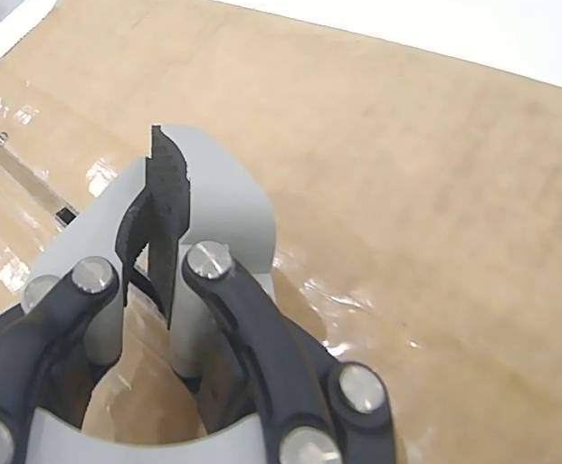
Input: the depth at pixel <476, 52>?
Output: Roughly 350 mm
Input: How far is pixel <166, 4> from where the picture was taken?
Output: Roughly 195 mm
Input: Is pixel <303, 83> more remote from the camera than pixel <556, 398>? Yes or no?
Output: Yes
